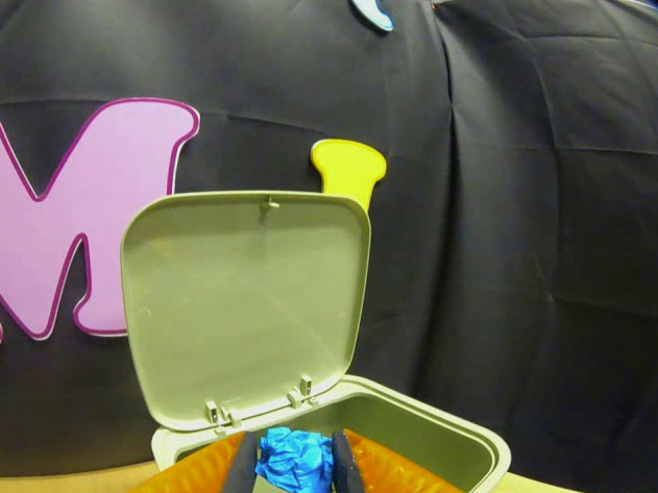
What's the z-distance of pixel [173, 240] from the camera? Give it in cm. 18.0 centimeters.
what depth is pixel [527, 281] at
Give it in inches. 24.6 inches.
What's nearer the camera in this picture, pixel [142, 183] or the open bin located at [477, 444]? The open bin located at [477, 444].
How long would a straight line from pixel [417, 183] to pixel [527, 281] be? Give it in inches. 13.1 inches.
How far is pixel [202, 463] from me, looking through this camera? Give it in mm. 89 millimeters.
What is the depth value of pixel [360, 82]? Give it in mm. 496 millimeters.
